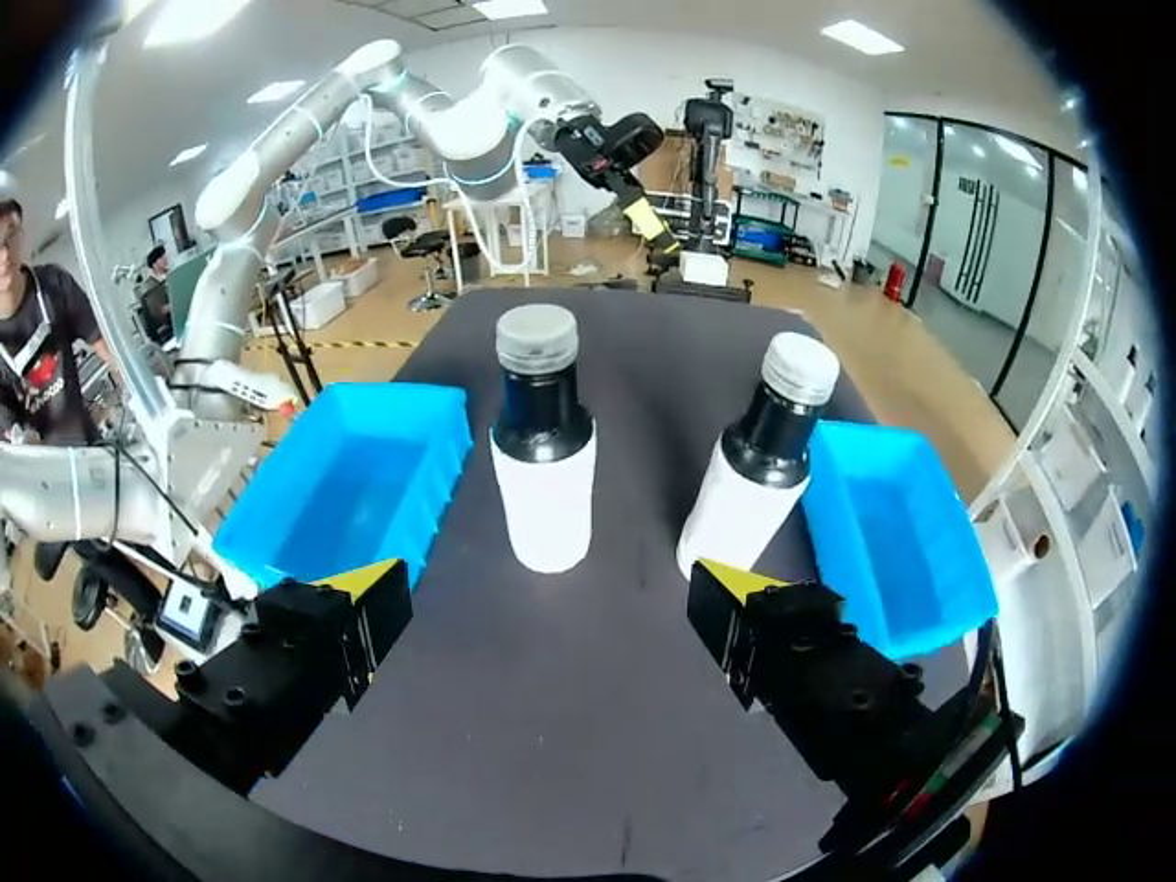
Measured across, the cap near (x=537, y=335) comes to 3.7 centimeters.
